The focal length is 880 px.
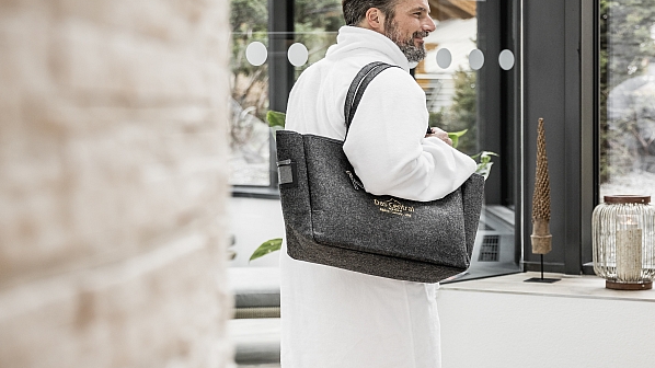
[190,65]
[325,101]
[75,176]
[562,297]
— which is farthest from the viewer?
[562,297]

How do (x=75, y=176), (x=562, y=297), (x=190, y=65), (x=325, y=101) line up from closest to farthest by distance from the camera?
(x=75, y=176) < (x=190, y=65) < (x=325, y=101) < (x=562, y=297)

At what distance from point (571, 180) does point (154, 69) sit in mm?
3168

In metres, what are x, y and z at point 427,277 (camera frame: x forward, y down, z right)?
(1.96, 0.21, 0.22)

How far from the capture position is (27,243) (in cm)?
23

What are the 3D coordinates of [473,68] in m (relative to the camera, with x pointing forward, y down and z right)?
(3.25, -0.43, 0.54)

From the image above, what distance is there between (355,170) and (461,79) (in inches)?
56.8

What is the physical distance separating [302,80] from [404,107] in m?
0.32

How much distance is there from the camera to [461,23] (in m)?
3.23

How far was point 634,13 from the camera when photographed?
10.6ft

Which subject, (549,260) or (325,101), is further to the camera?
(549,260)

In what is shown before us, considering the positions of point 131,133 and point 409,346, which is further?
point 409,346

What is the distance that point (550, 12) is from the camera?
330cm

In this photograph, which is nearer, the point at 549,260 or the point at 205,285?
the point at 205,285

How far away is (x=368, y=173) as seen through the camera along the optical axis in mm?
1869

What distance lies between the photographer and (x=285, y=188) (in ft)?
6.19

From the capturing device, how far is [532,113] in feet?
11.0

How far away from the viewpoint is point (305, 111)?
204cm

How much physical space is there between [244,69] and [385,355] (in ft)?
4.35

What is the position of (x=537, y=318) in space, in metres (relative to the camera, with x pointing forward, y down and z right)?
(2.95, 0.45, 0.71)

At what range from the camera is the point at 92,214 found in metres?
0.26

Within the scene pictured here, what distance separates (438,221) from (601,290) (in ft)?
4.18

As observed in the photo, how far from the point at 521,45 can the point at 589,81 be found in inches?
11.5
